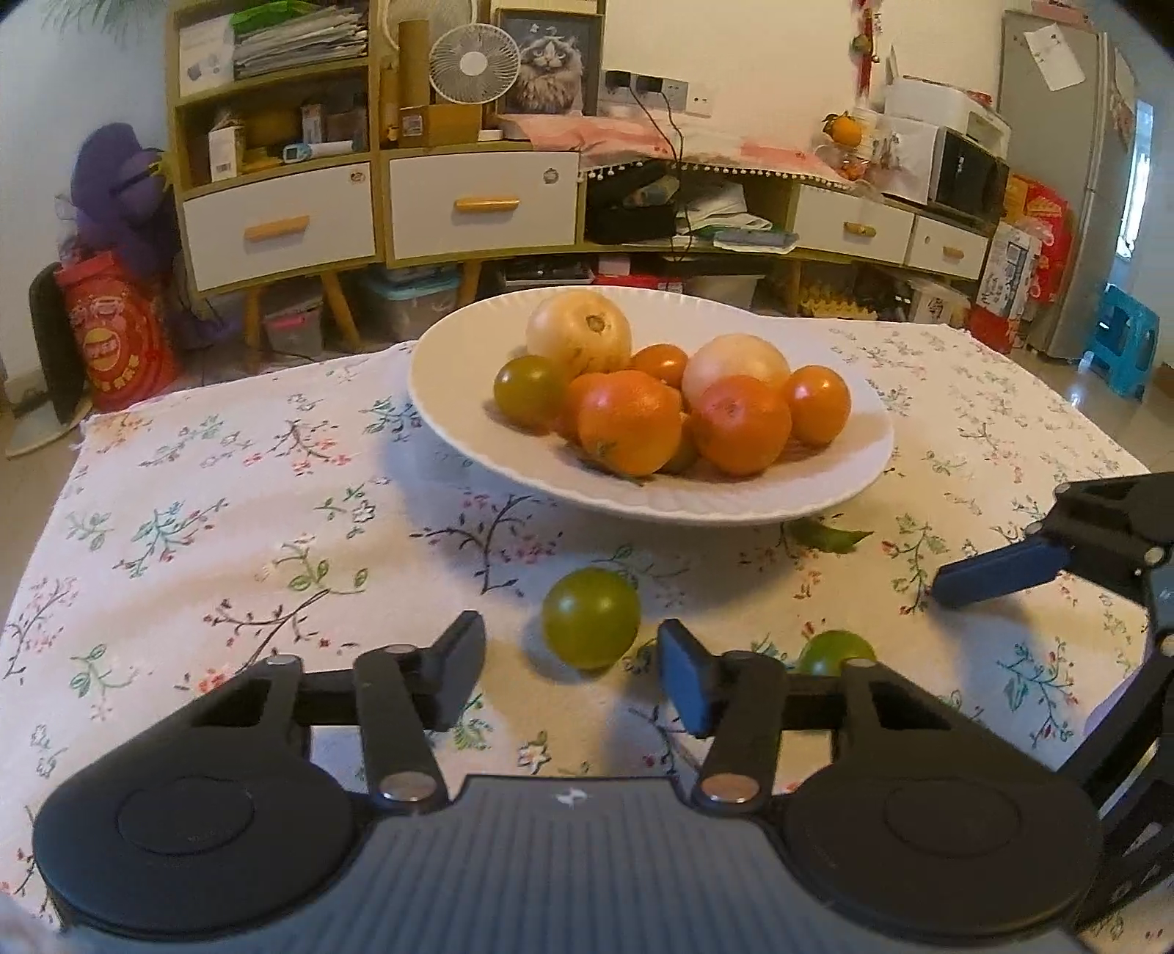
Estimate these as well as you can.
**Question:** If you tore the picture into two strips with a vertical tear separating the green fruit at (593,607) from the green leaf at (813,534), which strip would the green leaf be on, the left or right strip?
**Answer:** right

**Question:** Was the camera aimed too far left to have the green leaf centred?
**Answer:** yes

